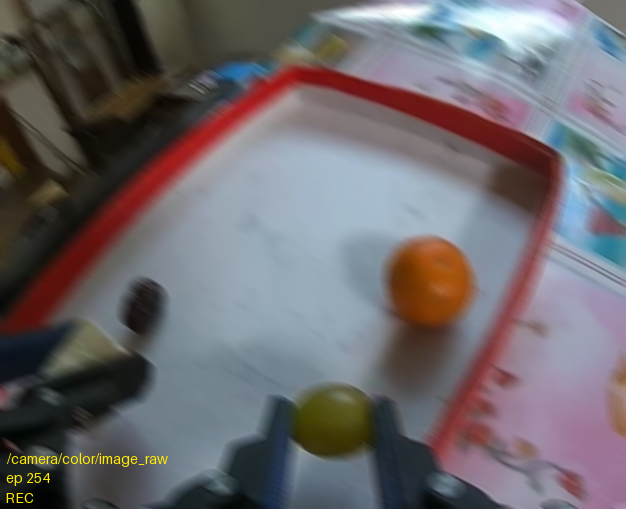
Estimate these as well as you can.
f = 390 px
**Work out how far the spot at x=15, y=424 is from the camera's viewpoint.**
Roughly 0.071 metres.

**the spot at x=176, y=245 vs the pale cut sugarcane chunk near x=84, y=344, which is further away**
The spot at x=176, y=245, by depth.

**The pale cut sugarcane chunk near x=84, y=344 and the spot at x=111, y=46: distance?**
roughly 1.716 metres

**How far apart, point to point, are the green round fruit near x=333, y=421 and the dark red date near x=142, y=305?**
That's roughly 0.106 metres.

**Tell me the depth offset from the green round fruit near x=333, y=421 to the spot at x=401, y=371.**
The spot at x=401, y=371 is farther by 0.044 metres.

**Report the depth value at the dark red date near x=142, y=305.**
The depth is 0.163 metres.

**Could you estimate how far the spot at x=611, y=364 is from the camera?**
It's 0.129 metres away.

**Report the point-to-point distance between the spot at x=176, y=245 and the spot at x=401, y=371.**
Around 0.134 metres, point to point.

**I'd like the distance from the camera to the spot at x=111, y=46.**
Roughly 1.343 metres from the viewpoint.

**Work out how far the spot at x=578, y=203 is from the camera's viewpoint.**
I'd say 0.194 metres.

